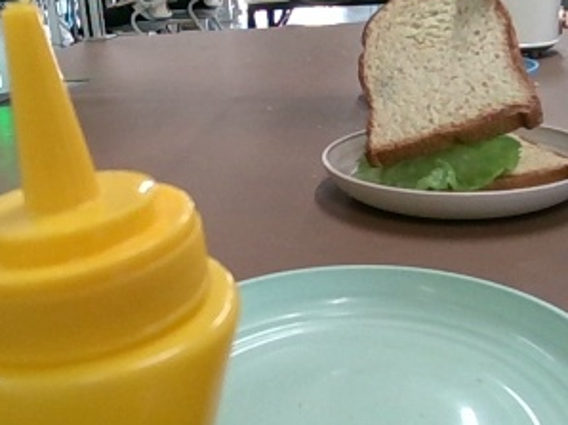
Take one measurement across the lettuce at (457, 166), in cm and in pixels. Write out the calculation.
Physical size: about 9.8 cm
Endpoints: (369, 180), (516, 158)
Size in pixels = sqrt((516 - 369)^2 + (180 - 158)^2) = 149 px
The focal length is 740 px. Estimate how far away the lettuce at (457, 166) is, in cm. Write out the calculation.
Depth = focal length * physical size / size in pixels = 740 * 9.8 / 149 = 48.7 cm
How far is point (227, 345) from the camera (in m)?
0.099
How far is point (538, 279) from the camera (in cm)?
39.9
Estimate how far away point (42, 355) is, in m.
0.090
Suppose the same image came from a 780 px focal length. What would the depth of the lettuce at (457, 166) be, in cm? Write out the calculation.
Depth = focal length * physical size / size in pixels = 780 * 9.8 / 149 = 51.3 cm
